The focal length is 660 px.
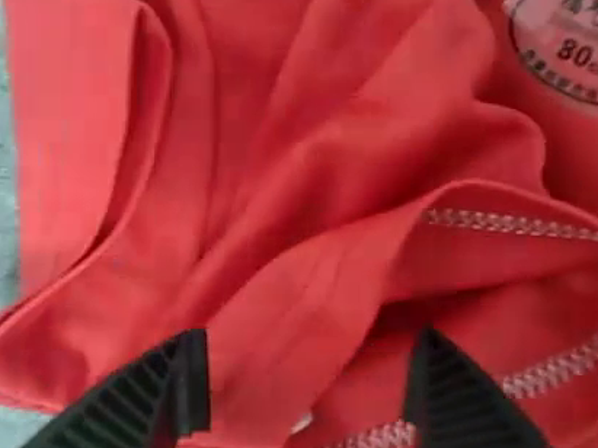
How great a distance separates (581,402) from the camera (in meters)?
0.143

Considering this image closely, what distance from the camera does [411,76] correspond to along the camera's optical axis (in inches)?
5.55

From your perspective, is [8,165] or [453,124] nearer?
[453,124]

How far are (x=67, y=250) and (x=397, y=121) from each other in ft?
0.301

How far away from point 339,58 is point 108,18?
0.058 meters

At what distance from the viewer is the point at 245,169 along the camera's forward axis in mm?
165

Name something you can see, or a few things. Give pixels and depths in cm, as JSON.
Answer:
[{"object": "red shirt", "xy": [335, 149], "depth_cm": 13.9}]

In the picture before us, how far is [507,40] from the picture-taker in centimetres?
15.1

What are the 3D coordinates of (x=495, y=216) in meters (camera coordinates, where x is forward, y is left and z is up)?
(0.141, -0.041, 0.002)

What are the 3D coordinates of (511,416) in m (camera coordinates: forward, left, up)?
(0.100, -0.031, -0.029)

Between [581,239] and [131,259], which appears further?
[131,259]

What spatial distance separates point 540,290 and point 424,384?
50mm

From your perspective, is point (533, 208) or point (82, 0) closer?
point (533, 208)

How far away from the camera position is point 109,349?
16.2cm

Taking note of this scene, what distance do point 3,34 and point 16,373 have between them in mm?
87

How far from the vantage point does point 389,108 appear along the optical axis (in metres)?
0.139

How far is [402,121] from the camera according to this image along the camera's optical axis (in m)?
0.138

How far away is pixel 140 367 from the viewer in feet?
0.374
